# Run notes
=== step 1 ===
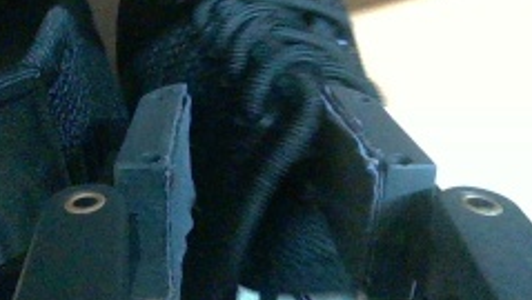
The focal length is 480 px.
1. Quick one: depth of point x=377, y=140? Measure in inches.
3.3 inches
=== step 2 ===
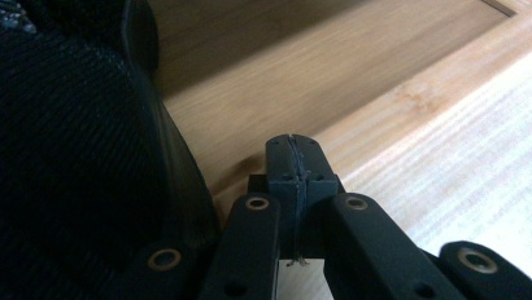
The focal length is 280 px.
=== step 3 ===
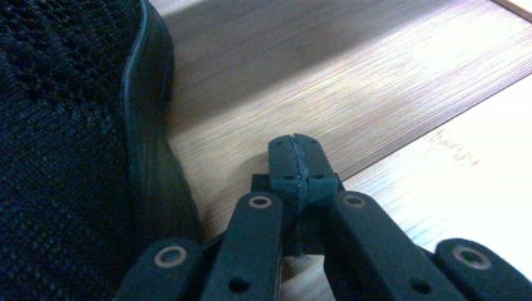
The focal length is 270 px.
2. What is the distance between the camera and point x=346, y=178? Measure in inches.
4.4 inches
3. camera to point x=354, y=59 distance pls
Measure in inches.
5.6 inches
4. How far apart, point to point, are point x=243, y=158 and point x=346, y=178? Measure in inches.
1.8 inches
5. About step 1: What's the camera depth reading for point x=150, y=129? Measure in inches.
3.3 inches
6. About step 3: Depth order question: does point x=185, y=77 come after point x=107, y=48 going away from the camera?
yes
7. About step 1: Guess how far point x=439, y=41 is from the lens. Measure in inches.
11.0 inches
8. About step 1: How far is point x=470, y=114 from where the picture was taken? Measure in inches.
10.3 inches
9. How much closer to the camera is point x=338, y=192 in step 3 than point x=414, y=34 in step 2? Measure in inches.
3.3 inches
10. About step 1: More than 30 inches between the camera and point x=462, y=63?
no
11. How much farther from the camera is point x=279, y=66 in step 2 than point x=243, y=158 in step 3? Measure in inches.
1.2 inches
